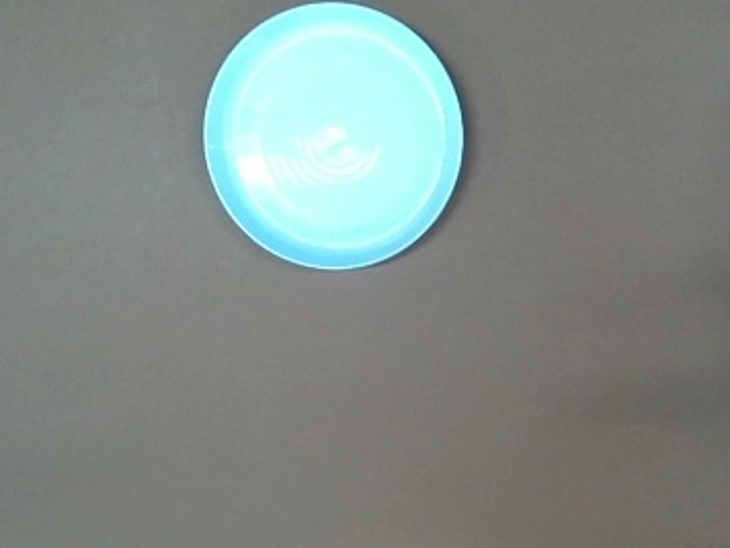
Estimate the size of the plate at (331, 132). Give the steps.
Real size ~ 18.5 cm
Opposite edges: (333, 3), (333, 267)
Size in the image = 267 - 3 = 264 px
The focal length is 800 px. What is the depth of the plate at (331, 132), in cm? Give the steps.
Depth = focal length * real size / size in the image = 800 * 18.5 / 264 = 56.1 cm
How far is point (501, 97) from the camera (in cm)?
57.2
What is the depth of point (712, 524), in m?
0.613
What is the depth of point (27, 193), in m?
0.592
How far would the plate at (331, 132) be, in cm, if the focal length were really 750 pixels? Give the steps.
Depth = focal length * real size / size in the image = 750 * 18.5 / 264 = 52.6 cm
